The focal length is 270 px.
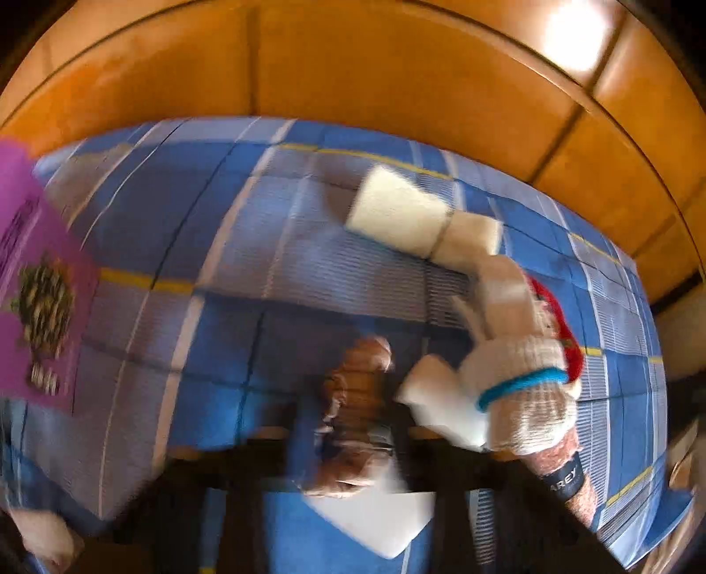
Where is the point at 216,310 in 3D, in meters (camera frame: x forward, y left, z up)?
(0.144, 0.075, -0.001)

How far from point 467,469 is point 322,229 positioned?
162mm

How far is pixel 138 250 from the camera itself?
149 millimetres

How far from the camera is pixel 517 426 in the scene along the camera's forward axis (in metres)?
0.087

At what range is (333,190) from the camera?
19.8 cm

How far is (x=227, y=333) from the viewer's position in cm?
14.0

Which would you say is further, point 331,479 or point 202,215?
point 202,215

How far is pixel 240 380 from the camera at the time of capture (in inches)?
5.14

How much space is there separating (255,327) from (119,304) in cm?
10.0

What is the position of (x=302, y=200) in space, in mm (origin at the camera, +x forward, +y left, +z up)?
(188, 33, 80)

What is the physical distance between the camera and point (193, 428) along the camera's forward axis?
0.115 metres

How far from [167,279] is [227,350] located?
2.58 inches

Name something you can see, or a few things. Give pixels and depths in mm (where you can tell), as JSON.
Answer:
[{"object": "red-haired doll", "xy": [561, 322]}, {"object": "white sponge", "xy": [446, 405], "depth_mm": 115}, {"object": "pink sock", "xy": [569, 481]}, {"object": "blue band", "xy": [515, 386]}, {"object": "tied cream cloth roll", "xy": [419, 220], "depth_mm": 166}]

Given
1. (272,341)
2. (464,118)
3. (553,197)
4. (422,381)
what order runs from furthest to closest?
(553,197) > (464,118) > (272,341) > (422,381)

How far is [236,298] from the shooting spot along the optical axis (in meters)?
0.149

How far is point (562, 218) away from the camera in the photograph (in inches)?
10.36

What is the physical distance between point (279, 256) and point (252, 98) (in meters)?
0.228

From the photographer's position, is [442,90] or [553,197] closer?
[442,90]
